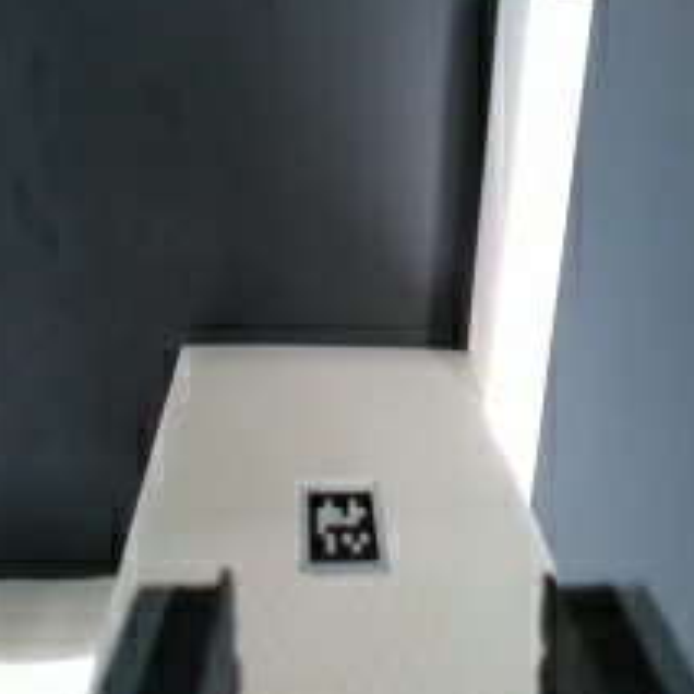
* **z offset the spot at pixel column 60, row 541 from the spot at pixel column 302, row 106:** 3.2 centimetres
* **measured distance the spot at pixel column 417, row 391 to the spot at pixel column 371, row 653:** 8.5 centimetres
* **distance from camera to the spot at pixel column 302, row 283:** 21.1 centimetres
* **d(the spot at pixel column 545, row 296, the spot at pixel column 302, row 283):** 9.3 centimetres
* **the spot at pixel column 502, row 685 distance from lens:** 12.0 centimetres
